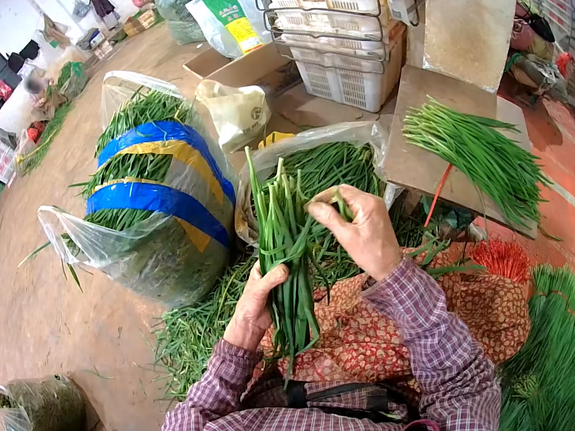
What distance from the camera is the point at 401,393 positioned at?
1.040 feet

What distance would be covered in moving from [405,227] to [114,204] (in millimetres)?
845

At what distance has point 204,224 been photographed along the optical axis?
0.639m

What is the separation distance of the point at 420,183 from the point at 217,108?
816mm

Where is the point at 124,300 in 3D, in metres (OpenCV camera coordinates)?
(-0.724, 0.383, 0.954)

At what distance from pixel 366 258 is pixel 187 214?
42.3 centimetres

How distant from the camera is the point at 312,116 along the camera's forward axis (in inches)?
45.51

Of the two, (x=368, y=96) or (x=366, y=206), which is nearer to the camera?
(x=366, y=206)

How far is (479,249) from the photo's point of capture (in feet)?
2.369

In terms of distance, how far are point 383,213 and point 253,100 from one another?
2.600 ft

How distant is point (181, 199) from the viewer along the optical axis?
53.8 cm

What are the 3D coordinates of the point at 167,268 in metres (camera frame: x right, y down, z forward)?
(-0.289, 0.128, 0.573)

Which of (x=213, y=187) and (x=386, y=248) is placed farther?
(x=213, y=187)

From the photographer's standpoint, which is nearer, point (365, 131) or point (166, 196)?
point (166, 196)

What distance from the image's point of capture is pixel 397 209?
0.834 metres

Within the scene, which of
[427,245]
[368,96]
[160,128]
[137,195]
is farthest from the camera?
[368,96]

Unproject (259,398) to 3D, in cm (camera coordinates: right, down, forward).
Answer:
(-3.9, 31.5, 36.6)

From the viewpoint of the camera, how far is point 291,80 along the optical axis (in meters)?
1.208

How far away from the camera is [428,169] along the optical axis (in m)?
0.505

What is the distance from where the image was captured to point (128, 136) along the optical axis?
53.6 centimetres

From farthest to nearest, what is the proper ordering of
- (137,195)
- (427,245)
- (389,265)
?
(137,195) → (427,245) → (389,265)

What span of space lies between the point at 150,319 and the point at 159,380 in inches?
10.22

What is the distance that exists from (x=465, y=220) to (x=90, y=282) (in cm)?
163.2
